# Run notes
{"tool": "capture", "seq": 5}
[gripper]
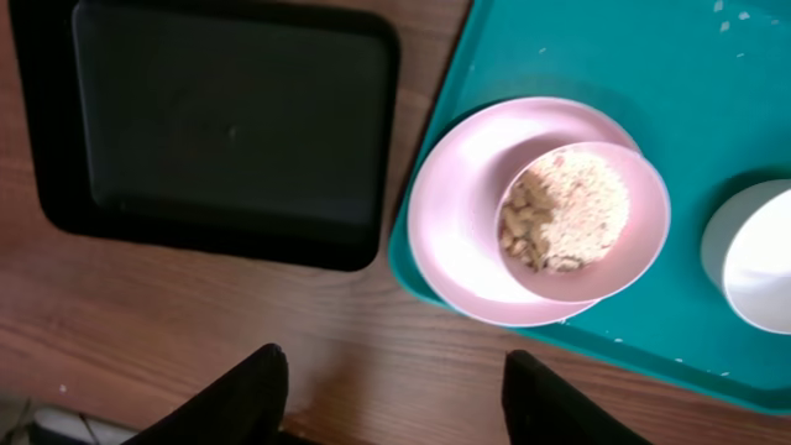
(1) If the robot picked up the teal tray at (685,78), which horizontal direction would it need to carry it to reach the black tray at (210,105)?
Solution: Left.
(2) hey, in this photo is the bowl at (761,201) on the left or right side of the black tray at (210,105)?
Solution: Right.
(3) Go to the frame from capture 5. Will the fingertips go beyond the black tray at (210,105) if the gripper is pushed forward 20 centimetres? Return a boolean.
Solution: False
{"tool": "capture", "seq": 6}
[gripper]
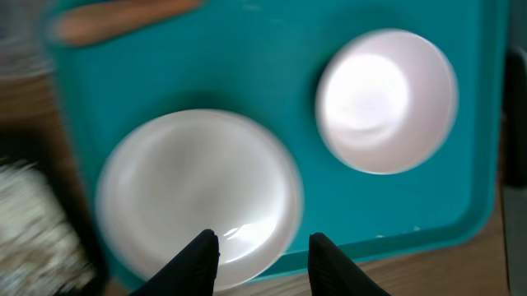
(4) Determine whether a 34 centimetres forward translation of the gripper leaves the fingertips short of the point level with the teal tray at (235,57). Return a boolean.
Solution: False
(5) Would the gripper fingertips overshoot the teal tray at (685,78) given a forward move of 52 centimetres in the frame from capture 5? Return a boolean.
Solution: True
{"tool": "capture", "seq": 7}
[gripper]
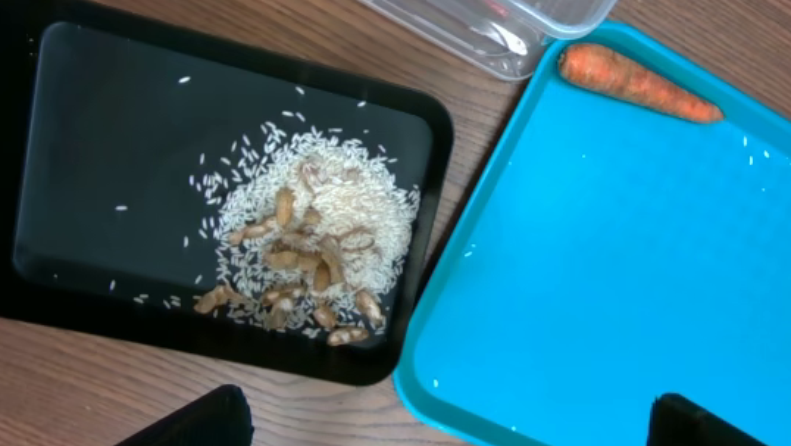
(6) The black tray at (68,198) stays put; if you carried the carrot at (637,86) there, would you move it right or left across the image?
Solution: Left.
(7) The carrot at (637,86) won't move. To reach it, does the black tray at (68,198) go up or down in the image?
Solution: Up.
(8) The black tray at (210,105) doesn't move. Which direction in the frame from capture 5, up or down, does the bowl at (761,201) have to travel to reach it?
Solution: Up.
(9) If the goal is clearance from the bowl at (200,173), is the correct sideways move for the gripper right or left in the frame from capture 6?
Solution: Right.
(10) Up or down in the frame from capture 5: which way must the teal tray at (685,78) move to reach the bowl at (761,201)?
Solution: Down.
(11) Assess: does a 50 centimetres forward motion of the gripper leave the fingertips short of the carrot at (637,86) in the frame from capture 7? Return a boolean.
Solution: False
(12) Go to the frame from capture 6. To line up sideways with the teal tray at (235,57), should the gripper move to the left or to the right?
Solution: Left.
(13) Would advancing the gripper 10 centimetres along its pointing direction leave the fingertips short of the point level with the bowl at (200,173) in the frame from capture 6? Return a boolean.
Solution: True
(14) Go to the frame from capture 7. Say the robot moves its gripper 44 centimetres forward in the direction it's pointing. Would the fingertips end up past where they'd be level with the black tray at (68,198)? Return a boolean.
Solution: True
